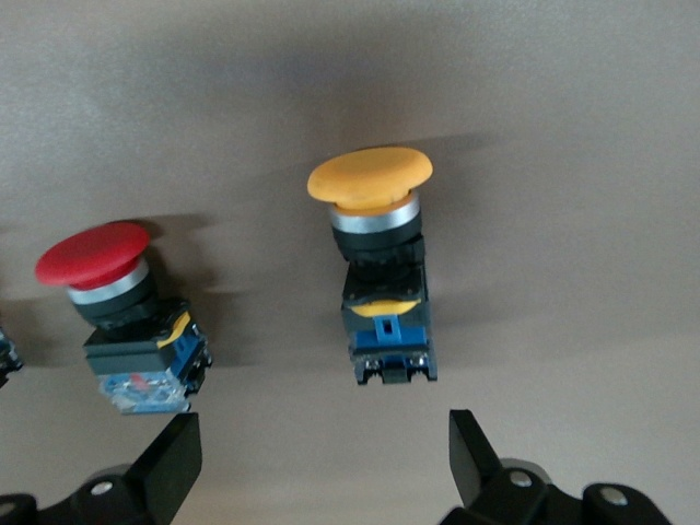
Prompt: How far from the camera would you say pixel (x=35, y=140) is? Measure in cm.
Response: 16 centimetres

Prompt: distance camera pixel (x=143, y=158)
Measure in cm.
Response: 16 centimetres

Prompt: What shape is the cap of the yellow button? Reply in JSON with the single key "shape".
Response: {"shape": "round"}

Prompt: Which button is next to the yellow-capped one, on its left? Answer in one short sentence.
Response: The red-capped button is next to it on the left.

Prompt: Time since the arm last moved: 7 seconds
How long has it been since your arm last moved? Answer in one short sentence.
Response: It has been 7 seconds since my arm last moved.

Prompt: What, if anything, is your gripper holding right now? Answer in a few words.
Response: Nothing, it's empty.

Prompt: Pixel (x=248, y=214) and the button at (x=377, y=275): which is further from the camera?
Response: Pixel (x=248, y=214)

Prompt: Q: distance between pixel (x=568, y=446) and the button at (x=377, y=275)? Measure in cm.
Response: 15 centimetres

